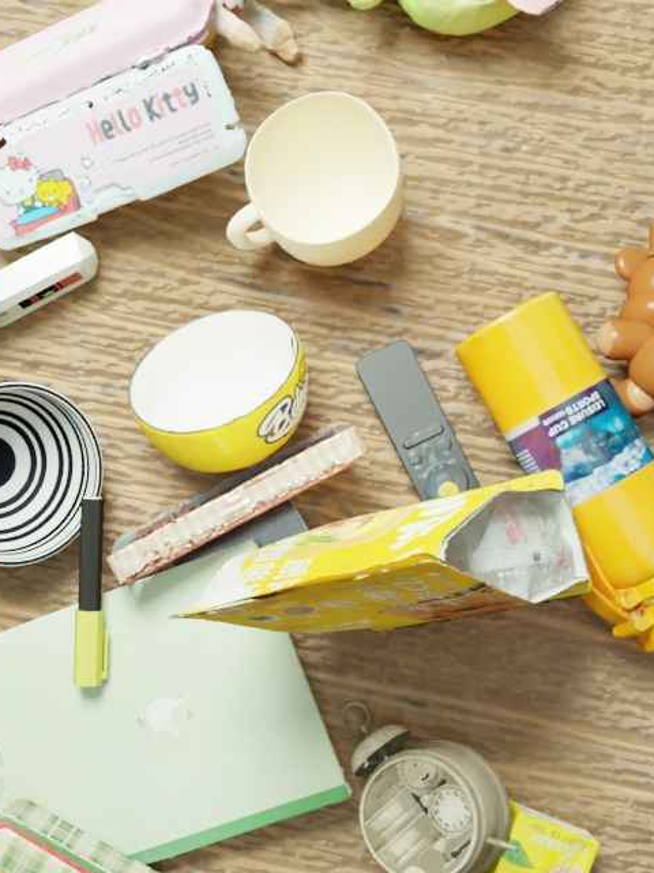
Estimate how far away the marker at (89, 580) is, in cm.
82.2
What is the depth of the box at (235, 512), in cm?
82.3
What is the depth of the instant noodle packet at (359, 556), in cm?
71.8
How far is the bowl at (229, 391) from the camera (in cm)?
81.8
